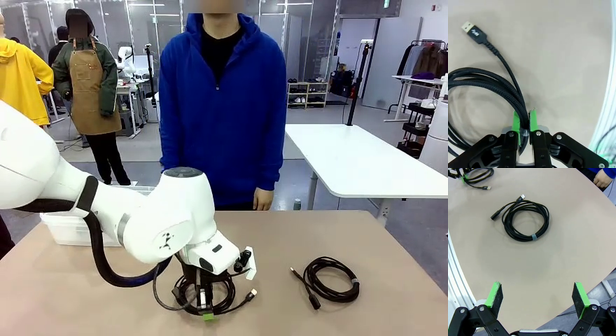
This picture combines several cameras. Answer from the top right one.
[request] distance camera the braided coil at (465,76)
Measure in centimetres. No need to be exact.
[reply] 14
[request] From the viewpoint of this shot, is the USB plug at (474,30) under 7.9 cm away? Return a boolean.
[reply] false
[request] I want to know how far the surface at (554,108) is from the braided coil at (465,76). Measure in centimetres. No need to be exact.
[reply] 12
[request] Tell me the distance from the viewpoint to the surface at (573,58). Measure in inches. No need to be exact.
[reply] 6
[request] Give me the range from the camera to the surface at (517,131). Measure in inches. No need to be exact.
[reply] 4
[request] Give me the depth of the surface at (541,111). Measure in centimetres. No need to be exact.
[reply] 17
